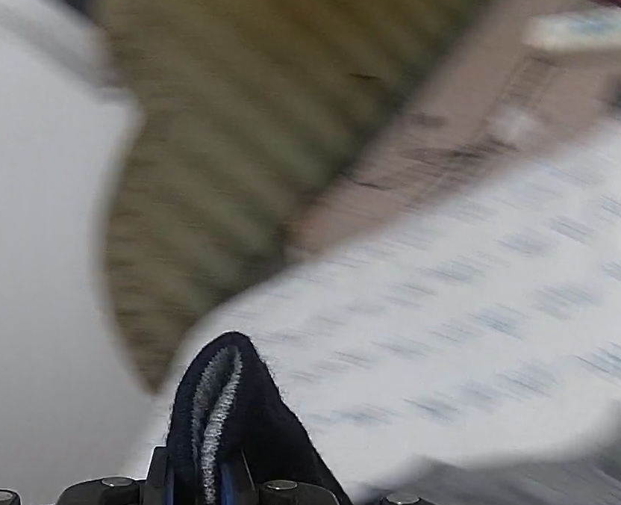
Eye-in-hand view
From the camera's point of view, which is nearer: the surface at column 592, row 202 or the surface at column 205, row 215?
surface at column 592, row 202
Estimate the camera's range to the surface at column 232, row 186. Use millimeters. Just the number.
943
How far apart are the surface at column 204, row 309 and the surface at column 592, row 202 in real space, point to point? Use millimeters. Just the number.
714
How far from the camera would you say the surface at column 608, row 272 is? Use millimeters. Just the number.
363
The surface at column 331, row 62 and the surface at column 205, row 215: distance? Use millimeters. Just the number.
351
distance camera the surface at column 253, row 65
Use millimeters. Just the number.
908
